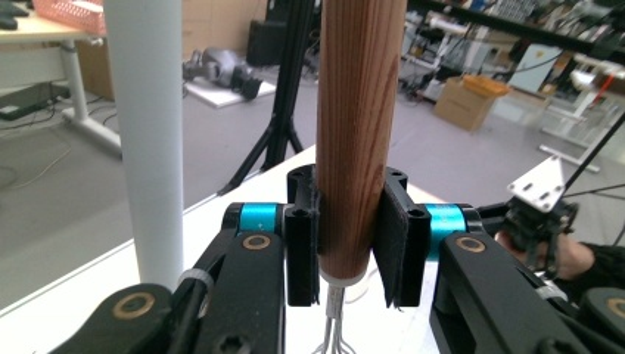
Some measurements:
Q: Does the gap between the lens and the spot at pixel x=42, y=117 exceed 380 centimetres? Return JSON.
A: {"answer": false}
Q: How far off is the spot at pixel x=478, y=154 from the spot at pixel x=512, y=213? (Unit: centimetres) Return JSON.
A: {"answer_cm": 245.5}
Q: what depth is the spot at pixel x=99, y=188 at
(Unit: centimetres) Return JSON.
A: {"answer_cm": 137.1}
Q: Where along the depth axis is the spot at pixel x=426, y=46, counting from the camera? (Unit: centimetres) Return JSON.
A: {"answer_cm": 439.1}
